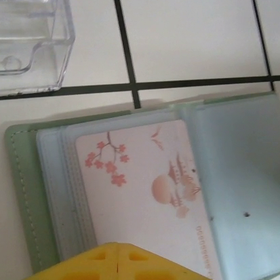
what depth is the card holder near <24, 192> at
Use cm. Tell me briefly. Close to 10.9cm.
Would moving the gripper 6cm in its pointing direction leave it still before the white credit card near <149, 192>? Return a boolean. False
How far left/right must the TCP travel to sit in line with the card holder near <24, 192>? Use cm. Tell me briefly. About 3.8cm left.
